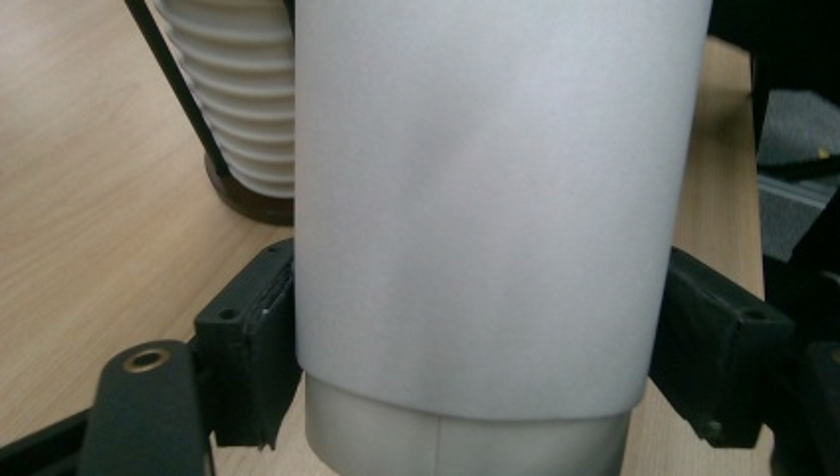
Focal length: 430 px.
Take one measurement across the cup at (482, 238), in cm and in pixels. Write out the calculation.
Real span ≈ 6.0 cm
Endpoints: (296, 238), (670, 238)
Apparent span = 670 − 296 = 374 px
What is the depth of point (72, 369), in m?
0.18
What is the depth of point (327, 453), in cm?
7.2
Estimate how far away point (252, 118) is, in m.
0.19
